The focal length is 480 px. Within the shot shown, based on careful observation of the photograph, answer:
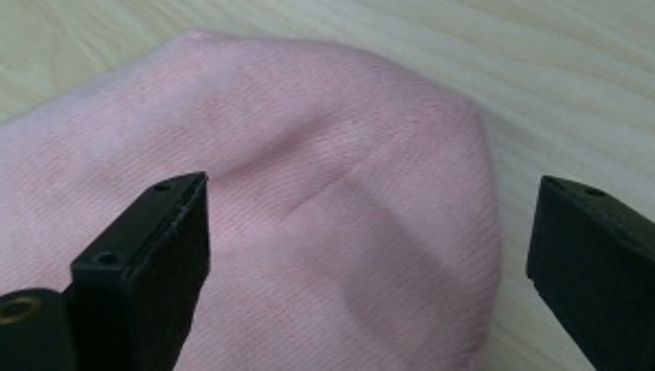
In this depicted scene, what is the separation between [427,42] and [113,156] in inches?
4.67

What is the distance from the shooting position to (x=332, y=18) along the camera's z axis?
18.7cm

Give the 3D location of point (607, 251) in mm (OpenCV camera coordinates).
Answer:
(45, 10, 77)

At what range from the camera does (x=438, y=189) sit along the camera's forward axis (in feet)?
0.449

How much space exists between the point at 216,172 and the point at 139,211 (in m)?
0.070

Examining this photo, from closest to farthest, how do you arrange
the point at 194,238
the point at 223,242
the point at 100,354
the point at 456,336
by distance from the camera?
the point at 100,354, the point at 194,238, the point at 456,336, the point at 223,242

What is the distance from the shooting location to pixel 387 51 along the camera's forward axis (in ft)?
0.592

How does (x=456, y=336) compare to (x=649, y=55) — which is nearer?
(x=456, y=336)

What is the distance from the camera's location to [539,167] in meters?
0.165

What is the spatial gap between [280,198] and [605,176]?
10.9 cm

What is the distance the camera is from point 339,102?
0.141 metres

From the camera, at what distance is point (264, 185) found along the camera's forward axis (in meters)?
0.152

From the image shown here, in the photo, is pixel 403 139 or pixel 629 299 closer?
pixel 629 299

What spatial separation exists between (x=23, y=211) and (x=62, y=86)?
0.213 feet

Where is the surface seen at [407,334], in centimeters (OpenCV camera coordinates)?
(2.2, 4.2, 13.5)

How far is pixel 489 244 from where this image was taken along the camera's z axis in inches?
5.26

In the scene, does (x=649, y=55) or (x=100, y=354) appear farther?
(x=649, y=55)

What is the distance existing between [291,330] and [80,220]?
79 millimetres

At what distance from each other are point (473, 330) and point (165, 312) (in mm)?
91

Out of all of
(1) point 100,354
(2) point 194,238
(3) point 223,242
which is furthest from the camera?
(3) point 223,242

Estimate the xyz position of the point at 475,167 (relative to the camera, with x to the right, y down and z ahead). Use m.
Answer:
(0.042, -0.005, 0.137)

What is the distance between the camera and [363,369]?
13.5 centimetres

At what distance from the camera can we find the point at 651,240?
2.82 inches
